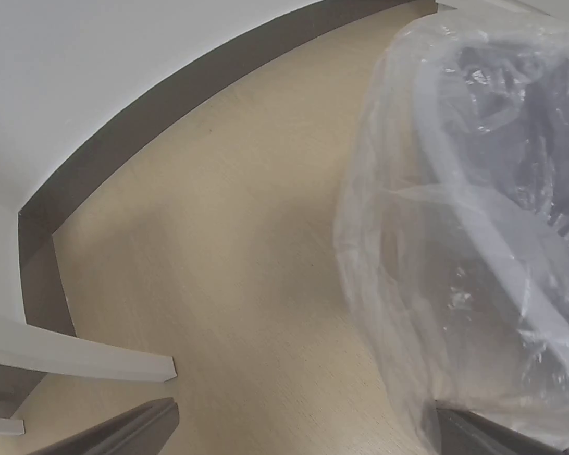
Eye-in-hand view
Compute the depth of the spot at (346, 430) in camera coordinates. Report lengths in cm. That's 22.4 cm.
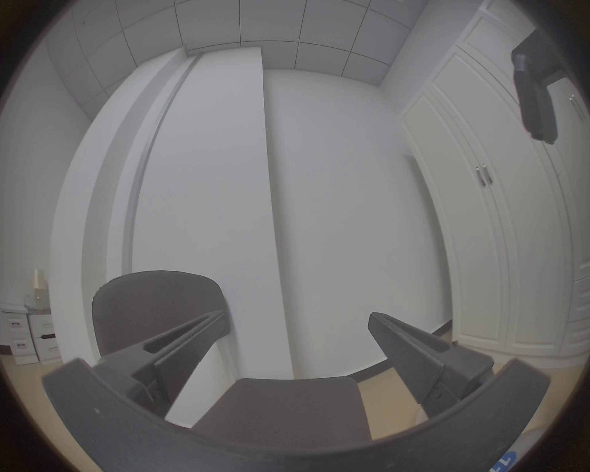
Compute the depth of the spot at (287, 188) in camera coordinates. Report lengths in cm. That's 91.4 cm.
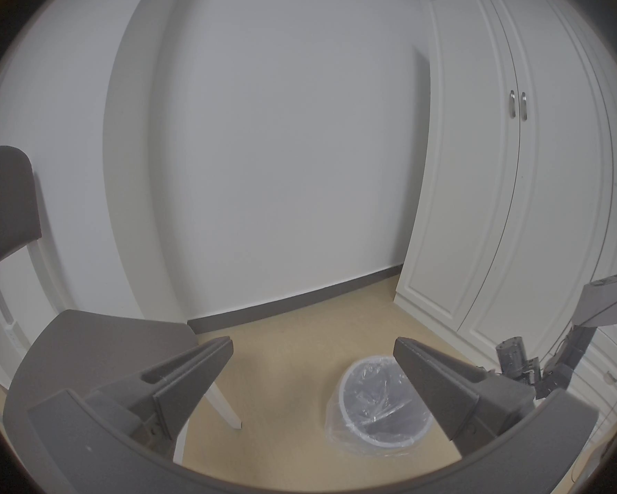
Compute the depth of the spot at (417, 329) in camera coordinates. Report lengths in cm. That's 77.3 cm.
